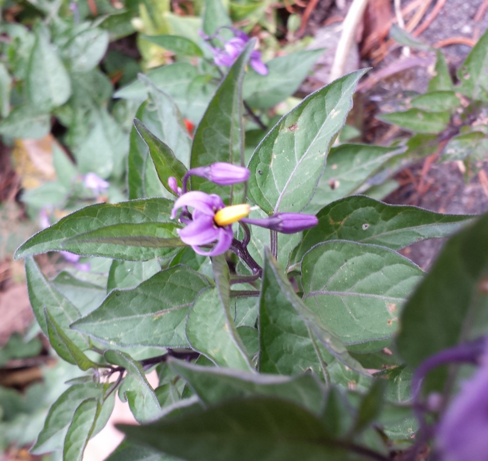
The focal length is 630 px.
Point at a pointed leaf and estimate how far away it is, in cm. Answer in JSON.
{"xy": [378, 224], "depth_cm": 11.8}
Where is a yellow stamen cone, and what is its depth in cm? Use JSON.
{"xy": [231, 214], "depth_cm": 9.3}
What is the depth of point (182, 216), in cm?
10.3
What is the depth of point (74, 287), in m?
0.156
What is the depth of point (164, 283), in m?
0.106
